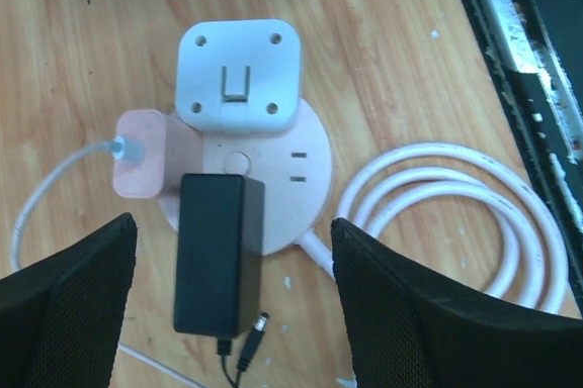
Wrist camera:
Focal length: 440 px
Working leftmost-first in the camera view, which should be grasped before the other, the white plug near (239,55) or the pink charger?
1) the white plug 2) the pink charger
2
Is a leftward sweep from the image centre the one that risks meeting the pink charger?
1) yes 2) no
1
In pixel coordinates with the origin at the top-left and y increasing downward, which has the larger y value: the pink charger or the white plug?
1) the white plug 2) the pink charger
2
